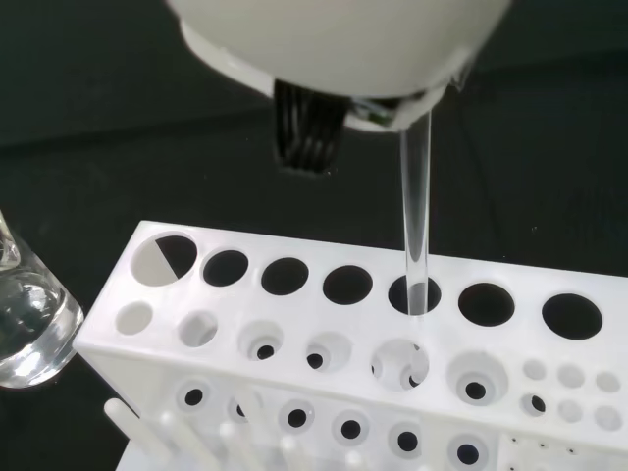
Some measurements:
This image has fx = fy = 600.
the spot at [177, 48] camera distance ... 54.9 cm.
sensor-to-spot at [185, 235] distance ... 28.6 cm.
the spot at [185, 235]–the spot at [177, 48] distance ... 32.0 cm.
